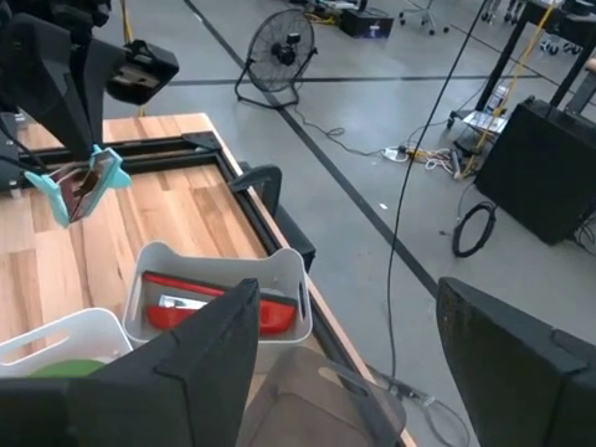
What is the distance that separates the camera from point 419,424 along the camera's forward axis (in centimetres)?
132.5

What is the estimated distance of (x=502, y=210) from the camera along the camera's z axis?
2.358 m

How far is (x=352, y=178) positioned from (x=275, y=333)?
6.245ft

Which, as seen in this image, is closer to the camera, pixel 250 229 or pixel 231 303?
pixel 231 303

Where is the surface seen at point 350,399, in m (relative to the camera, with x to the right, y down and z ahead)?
(0.057, 0.189, 0.429)

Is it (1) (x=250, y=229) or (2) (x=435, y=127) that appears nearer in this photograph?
(1) (x=250, y=229)

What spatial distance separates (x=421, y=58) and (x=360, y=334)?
3.525 metres

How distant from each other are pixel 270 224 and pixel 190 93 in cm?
237.0

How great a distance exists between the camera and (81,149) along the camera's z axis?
0.251 m

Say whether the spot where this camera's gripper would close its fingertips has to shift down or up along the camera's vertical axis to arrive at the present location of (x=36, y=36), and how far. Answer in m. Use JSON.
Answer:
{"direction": "up", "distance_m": 0.126}

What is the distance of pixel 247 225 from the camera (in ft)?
2.141

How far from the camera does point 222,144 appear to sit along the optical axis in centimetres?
77.3

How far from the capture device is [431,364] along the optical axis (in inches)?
59.09

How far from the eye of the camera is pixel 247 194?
688 millimetres

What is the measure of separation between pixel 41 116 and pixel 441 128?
10.035ft

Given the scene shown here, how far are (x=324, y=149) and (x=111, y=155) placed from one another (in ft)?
7.592

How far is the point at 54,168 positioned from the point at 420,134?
103.58 inches

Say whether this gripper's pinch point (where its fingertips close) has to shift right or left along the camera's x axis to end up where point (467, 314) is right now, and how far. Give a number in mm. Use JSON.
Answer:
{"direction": "right", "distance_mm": 22}

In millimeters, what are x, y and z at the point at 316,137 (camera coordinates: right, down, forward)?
(120, -557, 2599)

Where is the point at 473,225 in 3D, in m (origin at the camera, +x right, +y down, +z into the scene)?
(0.957, 0.010, 2.141)

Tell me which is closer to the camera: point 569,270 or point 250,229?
point 250,229

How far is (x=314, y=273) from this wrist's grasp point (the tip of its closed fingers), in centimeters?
164.6

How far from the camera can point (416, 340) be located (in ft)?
5.157

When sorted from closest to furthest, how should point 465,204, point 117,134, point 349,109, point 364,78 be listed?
point 117,134 → point 465,204 → point 349,109 → point 364,78

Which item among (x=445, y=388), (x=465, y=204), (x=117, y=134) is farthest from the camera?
(x=465, y=204)

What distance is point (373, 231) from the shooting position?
2.010 meters

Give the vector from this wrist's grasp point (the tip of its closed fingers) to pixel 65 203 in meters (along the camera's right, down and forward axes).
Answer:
(-0.148, -0.031, 0.126)
